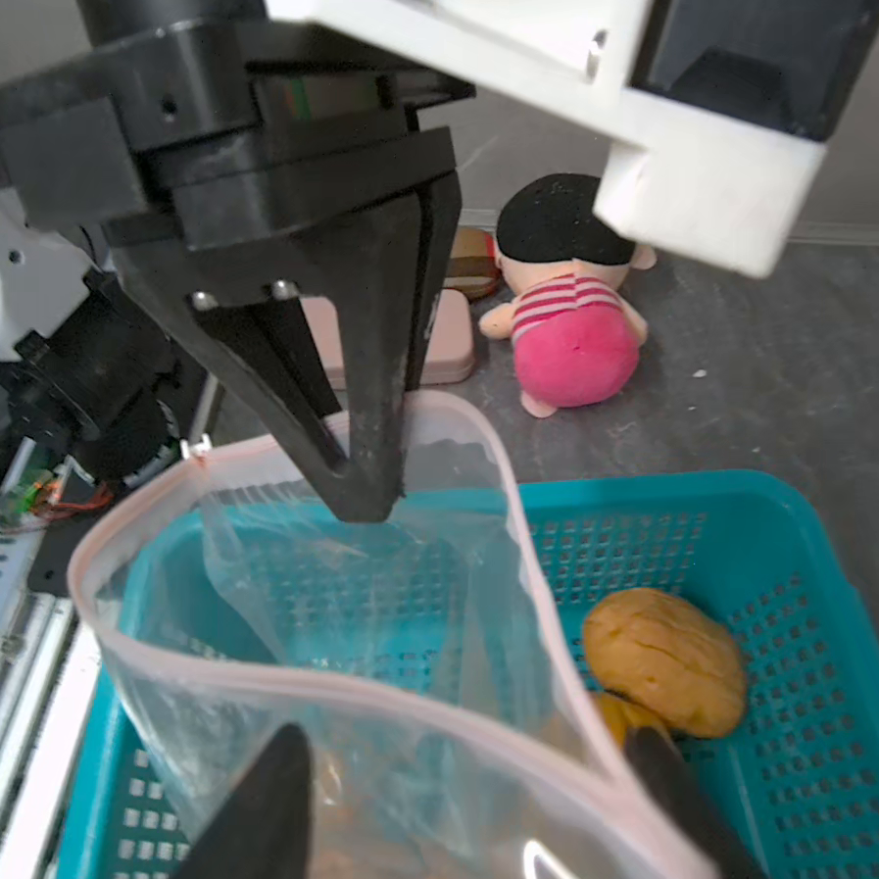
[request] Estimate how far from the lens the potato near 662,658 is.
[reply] The depth is 350 millimetres.
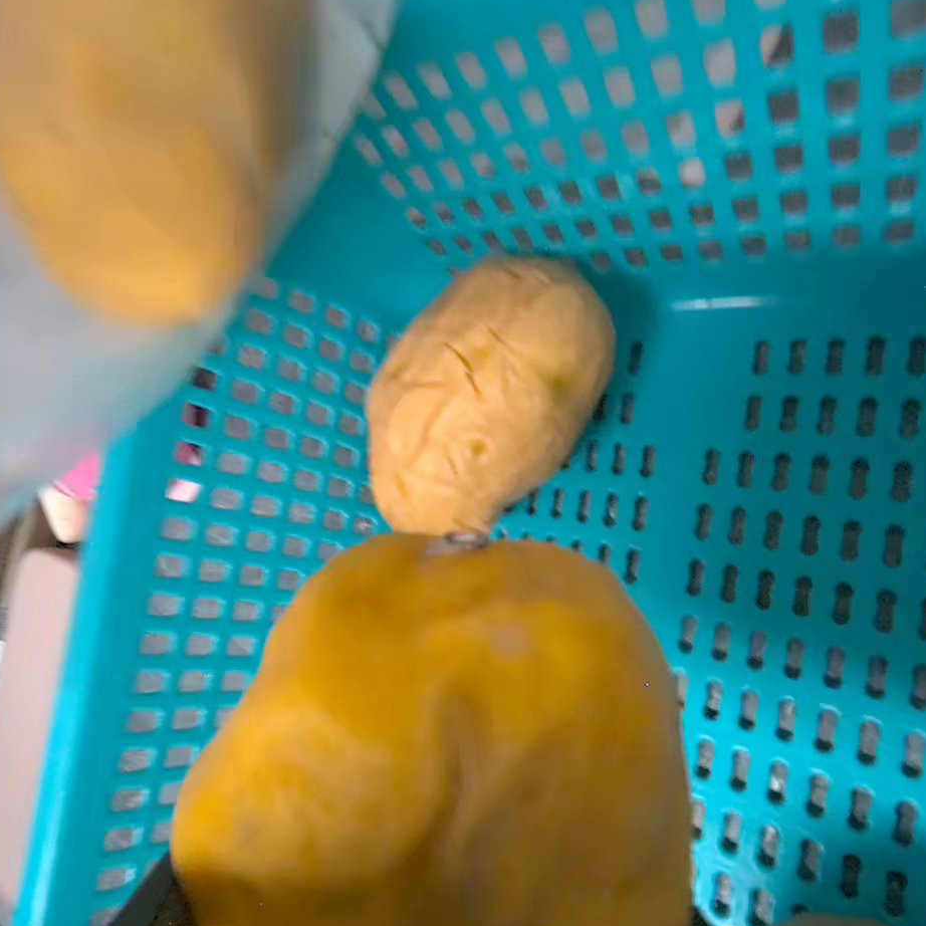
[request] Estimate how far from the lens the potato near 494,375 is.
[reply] The depth is 181 millimetres.
